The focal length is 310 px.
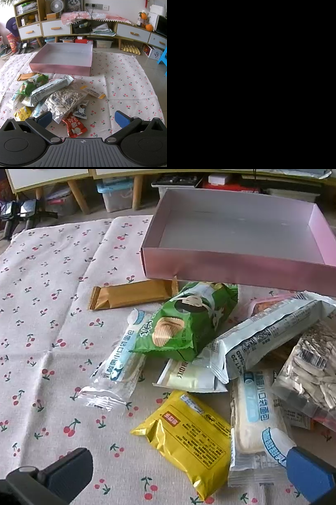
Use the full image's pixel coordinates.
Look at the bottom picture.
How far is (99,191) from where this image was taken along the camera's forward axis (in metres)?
1.181

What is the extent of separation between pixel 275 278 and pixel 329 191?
1.138 meters

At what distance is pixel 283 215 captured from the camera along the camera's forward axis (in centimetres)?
46.8

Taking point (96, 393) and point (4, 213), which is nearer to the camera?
point (96, 393)

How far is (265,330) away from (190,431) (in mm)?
102

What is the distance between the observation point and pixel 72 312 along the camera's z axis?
0.357 m

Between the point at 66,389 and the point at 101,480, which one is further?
the point at 66,389

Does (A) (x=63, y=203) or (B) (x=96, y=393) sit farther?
(A) (x=63, y=203)

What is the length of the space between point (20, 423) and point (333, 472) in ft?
0.880

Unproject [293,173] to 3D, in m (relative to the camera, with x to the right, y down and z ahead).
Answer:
(0.450, -0.634, 0.967)

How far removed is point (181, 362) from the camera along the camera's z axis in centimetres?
27.5

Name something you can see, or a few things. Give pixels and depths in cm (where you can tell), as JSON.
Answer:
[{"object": "long pale pack", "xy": [268, 334], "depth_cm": 24.2}, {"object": "yellow pack", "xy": [192, 438], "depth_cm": 21.8}, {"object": "cherry-print cloth", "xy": [19, 329], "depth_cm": 34.8}, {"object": "pink box", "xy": [245, 265], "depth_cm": 34.3}, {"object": "white pack", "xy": [258, 416], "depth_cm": 21.4}, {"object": "clear seed bag", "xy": [324, 367]}]

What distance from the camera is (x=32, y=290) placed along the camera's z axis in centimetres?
39.9

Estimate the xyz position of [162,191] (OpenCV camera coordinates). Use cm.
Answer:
(-3.3, -60.4, 116.7)

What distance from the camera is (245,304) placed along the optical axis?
13.39 inches

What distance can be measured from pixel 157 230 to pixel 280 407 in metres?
0.302

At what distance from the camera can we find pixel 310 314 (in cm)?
25.4

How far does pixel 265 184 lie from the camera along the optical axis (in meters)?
1.063
